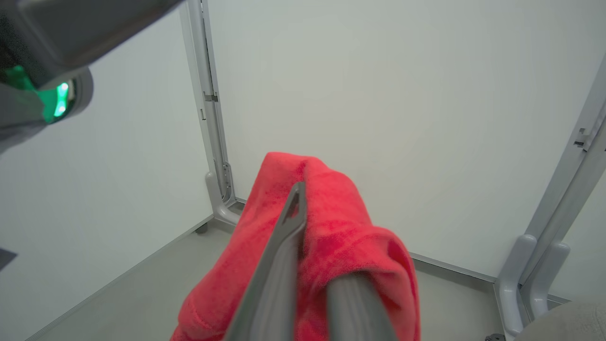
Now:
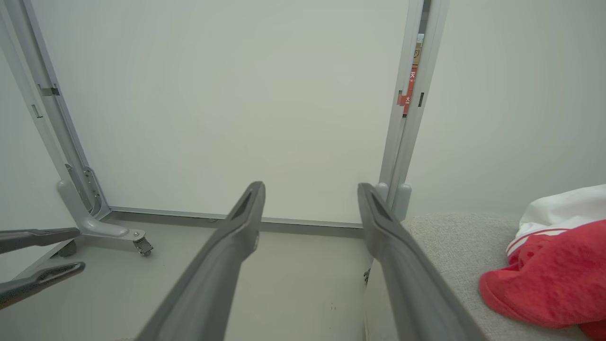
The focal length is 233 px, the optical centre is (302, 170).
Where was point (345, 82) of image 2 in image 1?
[505, 111]
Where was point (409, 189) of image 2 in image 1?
[566, 250]
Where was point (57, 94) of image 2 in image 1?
[216, 100]
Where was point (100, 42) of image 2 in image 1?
[256, 61]
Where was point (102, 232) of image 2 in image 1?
[230, 220]
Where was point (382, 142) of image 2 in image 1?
[541, 186]
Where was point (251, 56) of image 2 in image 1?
[394, 78]
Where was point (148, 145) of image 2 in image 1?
[277, 152]
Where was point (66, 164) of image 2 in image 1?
[213, 159]
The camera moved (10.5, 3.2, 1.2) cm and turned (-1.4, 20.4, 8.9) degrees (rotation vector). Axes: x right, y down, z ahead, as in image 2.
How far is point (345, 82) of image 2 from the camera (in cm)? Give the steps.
Match in image 1: (505, 111)
Lens distortion: too large to triangulate
Depth ≈ 58.2 cm
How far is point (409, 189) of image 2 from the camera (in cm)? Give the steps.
Match in image 1: (566, 250)
Lens distortion: too large to triangulate
Depth ≈ 68.1 cm
